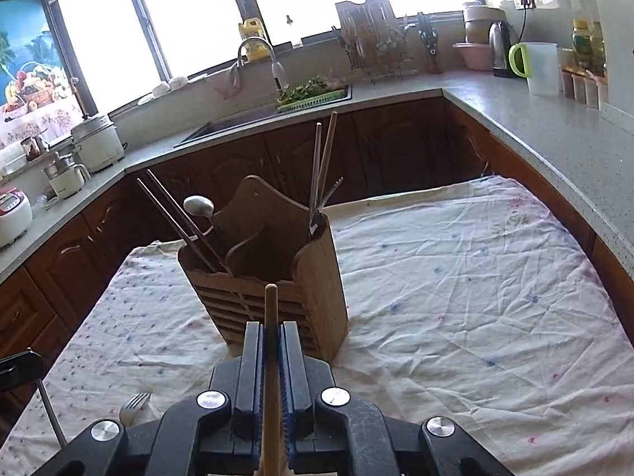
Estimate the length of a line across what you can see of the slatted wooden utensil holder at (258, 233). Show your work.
Physical span ~ 17.7 cm
Edges: (207, 239), (347, 322)
Span in pixels = sqrt((347 - 207)**2 + (322 - 239)**2) = 163 px
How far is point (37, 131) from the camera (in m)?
1.72
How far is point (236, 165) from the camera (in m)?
1.40
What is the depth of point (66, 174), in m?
1.43
